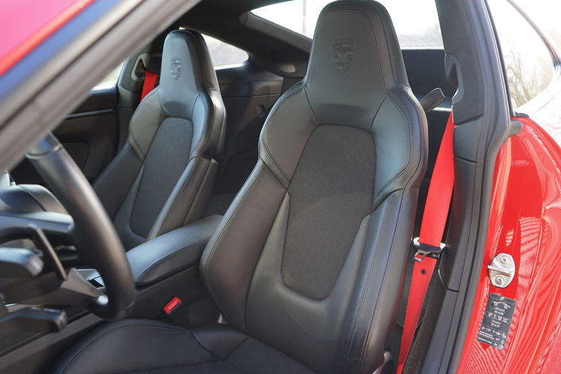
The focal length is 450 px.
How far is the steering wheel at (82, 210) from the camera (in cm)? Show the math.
Opposite edges: (44, 136), (124, 316)
Actual size ≈ 27.1 cm
Size in pixels = √((124 - 44)² + (316 - 136)²) = 197 px
Depth = focal length · actual size / size in pixels = 450 · 27.1 / 197 = 61.9 cm
